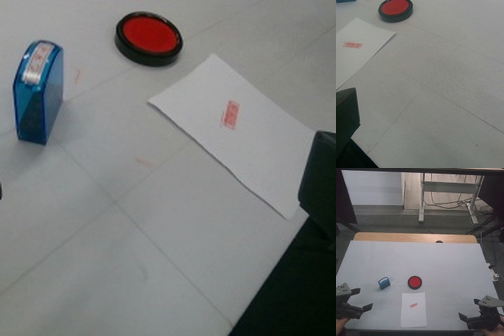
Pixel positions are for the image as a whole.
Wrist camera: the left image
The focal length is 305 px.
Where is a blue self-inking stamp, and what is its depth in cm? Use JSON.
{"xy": [38, 90], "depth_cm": 18.2}
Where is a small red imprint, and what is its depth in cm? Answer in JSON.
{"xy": [230, 114], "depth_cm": 28.3}
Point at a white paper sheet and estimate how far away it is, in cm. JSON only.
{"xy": [244, 132], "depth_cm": 27.4}
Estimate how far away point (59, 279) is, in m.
0.178
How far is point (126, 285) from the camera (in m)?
0.184
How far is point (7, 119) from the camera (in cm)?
23.0
